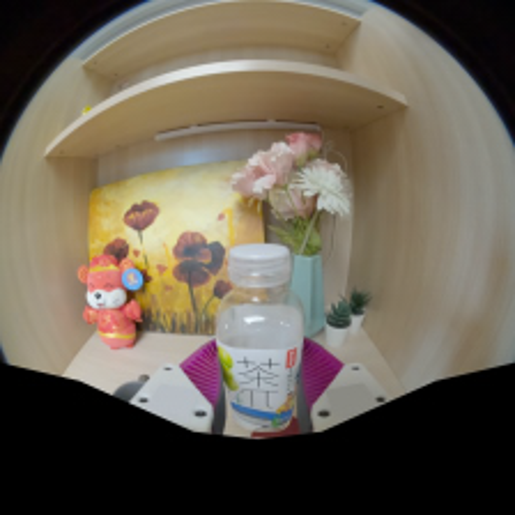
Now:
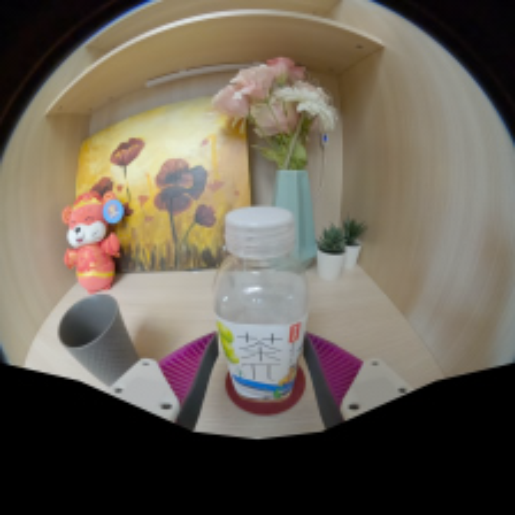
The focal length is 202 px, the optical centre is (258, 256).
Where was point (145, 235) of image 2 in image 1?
[166, 302]
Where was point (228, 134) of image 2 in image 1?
[244, 210]
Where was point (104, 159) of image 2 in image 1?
[117, 218]
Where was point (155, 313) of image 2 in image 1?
hidden
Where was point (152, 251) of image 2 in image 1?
[173, 317]
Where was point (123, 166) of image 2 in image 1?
[138, 230]
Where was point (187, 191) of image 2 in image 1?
[205, 267]
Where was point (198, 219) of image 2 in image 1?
[217, 293]
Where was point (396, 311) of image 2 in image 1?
[391, 373]
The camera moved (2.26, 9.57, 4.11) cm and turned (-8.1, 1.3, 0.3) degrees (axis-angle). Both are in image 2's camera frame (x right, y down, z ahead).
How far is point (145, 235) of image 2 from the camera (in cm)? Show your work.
Match in image 1: (166, 302)
Lens distortion: too large to triangulate
Depth by eye ≈ 39.8 cm
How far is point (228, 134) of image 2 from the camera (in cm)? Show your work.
Match in image 1: (244, 210)
Lens distortion: too large to triangulate
Depth by eye ≈ 36.1 cm
